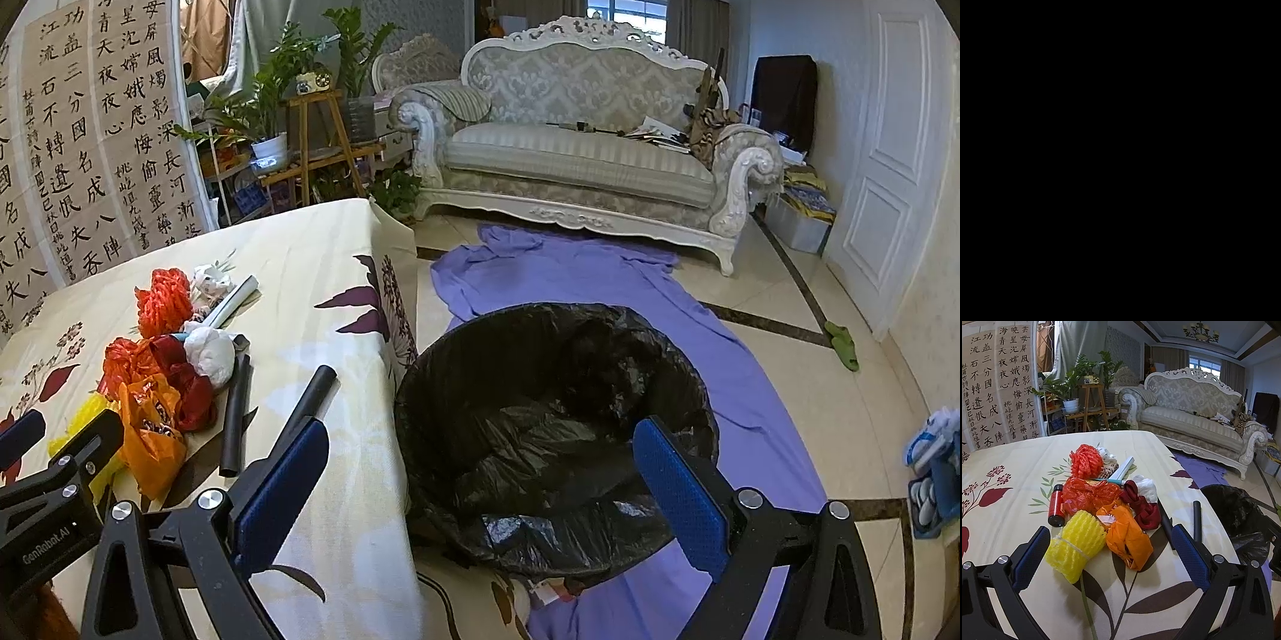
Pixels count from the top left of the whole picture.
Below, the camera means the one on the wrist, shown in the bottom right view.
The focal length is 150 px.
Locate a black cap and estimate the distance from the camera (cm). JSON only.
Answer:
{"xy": [1058, 487], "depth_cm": 22.0}

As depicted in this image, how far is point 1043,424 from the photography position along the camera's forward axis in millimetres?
1115

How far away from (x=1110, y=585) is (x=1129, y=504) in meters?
0.10

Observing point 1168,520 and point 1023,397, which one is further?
point 1023,397

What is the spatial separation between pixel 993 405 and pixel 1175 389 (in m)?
2.20

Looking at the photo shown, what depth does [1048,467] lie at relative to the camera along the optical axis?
0.30 metres

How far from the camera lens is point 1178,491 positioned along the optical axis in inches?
9.90

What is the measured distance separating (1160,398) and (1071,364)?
4.503 ft

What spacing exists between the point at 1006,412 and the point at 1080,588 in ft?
3.83

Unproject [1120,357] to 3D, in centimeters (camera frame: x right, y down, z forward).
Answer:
(4.4, -314.6, 287.6)

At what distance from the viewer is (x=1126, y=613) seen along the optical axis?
0.10 metres

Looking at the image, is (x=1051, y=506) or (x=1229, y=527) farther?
(x=1229, y=527)

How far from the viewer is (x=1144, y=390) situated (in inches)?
72.96

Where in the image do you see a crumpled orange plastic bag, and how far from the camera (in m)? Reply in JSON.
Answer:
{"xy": [1128, 539], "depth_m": 0.137}

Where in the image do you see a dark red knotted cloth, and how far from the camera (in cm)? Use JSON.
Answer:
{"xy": [1141, 507], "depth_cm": 18.9}

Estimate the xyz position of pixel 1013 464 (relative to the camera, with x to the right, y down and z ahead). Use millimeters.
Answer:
(-274, -43, 309)

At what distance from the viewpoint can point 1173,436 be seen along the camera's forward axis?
1.63m

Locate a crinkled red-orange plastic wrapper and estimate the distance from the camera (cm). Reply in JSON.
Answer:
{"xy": [1090, 493], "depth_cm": 19.0}

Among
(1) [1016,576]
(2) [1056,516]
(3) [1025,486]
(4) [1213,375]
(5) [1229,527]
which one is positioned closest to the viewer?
(1) [1016,576]

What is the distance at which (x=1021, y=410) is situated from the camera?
0.87 metres

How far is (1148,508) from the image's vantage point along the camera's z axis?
18.7cm

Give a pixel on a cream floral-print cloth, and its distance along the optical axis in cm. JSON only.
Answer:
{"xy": [1015, 468], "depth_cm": 29.6}
